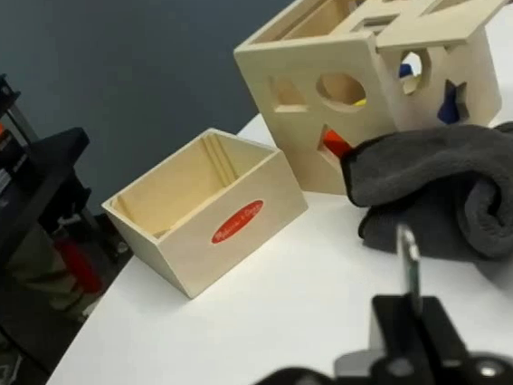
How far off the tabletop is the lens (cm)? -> 30.2 cm
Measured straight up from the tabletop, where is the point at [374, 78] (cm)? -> 11.0 cm
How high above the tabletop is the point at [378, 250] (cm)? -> 0.0 cm
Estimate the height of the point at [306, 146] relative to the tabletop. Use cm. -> 4.7 cm
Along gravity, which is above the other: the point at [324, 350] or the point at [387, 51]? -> the point at [387, 51]
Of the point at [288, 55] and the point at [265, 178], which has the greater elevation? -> the point at [288, 55]
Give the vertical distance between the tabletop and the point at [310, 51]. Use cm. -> 13.3 cm
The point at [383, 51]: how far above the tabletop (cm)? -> 12.6 cm
